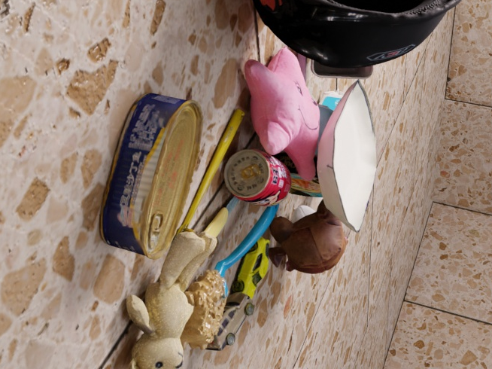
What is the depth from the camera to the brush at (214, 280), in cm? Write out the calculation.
Edges: (270, 205), (201, 348)
True size across the line of sight ≈ 20.1 cm
Size in the image = √((270 - 201)² + (348 - 205)²) = 159 px
Focal length ≈ 690 px
Depth = focal length × true size / size in the image = 690 × 20.1 / 159 = 87.2 cm
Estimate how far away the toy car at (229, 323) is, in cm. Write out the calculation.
Edges: (243, 293), (218, 350)
True size across the line of sight ≈ 8.2 cm
Size in the image = √((243 - 218)² + (350 - 293)²) = 62 px
Depth = focal length × true size / size in the image = 690 × 8.2 / 62 = 91.3 cm
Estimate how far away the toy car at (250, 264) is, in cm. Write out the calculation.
Edges: (265, 238), (243, 293)
True size across the line of sight ≈ 8.6 cm
Size in the image = √((265 - 243)² + (293 - 238)²) = 59 px
Depth = focal length × true size / size in the image = 690 × 8.6 / 59 = 100.6 cm
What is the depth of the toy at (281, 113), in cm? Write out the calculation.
Edges: (271, 58), (309, 180)
True size across the line of sight ≈ 16.8 cm
Size in the image = √((309 - 271)² + (180 - 58)²) = 128 px
Depth = focal length × true size / size in the image = 690 × 16.8 / 128 = 90.6 cm
